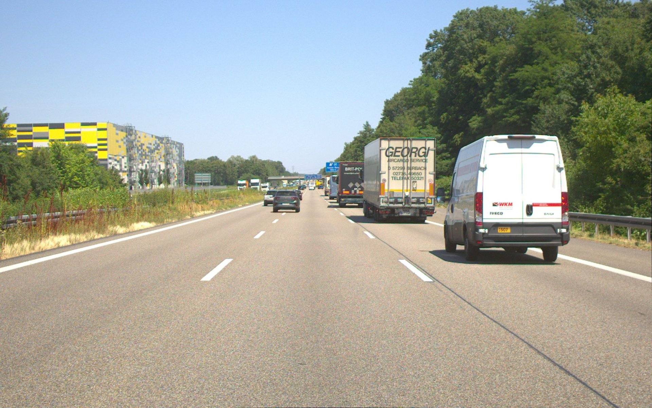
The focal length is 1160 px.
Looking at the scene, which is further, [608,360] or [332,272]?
[332,272]

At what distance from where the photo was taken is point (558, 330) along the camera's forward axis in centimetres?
1302

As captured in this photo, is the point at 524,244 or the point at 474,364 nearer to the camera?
the point at 474,364

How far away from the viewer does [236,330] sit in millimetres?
12824

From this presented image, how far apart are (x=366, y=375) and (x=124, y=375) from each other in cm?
203

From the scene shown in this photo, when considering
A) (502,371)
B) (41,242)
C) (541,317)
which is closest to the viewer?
(502,371)

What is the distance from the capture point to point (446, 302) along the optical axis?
1617 centimetres

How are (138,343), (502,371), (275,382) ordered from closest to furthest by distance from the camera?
(275,382) < (502,371) < (138,343)

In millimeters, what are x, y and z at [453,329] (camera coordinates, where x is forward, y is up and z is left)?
(13013, -1439, -1449)

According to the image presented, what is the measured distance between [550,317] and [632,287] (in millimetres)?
5068

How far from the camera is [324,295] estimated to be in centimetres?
1716

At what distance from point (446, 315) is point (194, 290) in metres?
4.84

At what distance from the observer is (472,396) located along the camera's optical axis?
349 inches

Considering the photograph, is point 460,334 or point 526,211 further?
point 526,211

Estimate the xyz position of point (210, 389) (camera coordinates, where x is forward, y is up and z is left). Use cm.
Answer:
(903, -146, 88)

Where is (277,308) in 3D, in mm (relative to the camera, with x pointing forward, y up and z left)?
(15333, -1426, 609)

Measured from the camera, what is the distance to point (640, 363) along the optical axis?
34.4 ft

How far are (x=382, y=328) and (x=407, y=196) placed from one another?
39.9 meters

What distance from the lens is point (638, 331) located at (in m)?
12.9

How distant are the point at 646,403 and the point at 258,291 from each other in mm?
10043

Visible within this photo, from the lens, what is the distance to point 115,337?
40.1ft

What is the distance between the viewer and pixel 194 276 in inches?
804

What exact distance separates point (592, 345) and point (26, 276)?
1182cm
